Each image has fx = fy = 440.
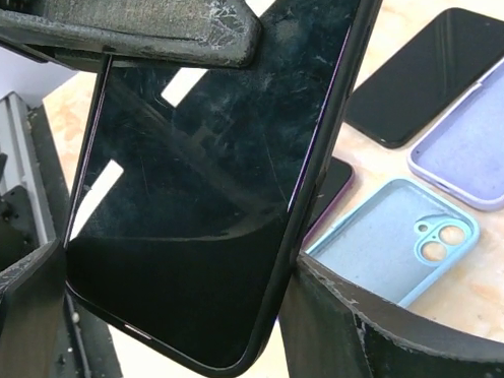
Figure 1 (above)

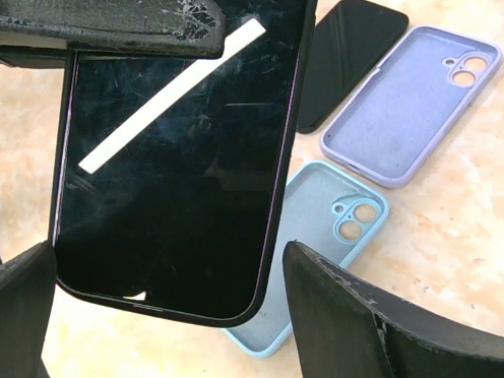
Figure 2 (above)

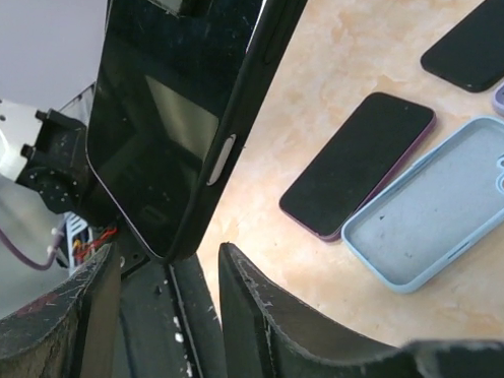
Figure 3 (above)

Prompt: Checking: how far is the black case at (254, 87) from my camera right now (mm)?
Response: 114

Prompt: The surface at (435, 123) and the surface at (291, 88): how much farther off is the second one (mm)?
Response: 108

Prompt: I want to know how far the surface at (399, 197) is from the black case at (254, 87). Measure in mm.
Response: 294

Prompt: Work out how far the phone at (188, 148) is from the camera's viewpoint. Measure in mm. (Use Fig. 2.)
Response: 134

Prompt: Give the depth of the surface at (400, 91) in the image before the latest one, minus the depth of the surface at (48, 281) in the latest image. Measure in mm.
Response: -140

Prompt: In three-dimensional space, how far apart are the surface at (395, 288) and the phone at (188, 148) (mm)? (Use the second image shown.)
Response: 234

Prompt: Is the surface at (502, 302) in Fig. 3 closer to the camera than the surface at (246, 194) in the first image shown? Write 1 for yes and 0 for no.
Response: 0

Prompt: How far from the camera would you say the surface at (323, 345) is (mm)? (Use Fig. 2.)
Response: 113

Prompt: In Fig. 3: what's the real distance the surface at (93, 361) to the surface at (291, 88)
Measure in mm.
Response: 455

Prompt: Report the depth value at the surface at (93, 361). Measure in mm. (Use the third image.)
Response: 90

